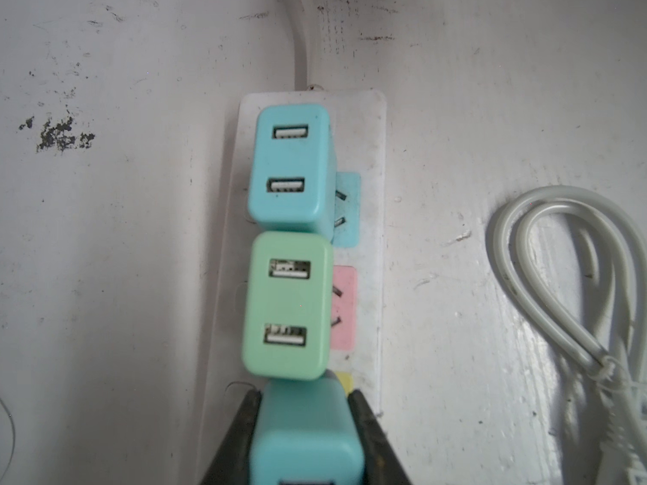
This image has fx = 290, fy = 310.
- Out of the spot at pixel (280, 157) and the spot at pixel (451, 478), which is closer in?
- the spot at pixel (280, 157)
- How much distance separates the camera from the spot at pixel (555, 369)?
- 14.5 cm
- Could you estimate how far the spot at pixel (558, 139) is from the camera?
- 16.3 cm
- Work out whether the spot at pixel (264, 382) or the spot at pixel (618, 199) is the more distant one.
- the spot at pixel (618, 199)
- So how far away from us is the spot at pixel (46, 288) in this picture?
- 17.6 cm
